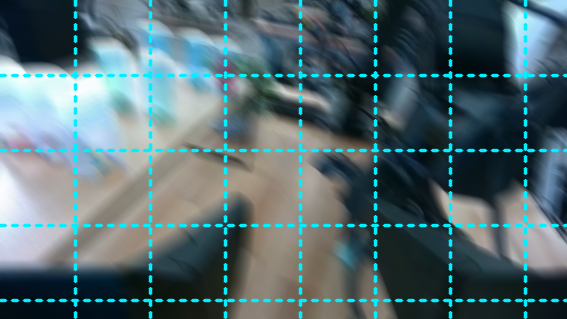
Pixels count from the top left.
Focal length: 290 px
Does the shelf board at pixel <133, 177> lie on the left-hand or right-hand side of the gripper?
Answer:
Left for the shelf board at pixel <133, 177>.
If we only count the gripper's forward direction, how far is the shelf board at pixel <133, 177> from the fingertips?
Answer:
Close to 3.9 in.
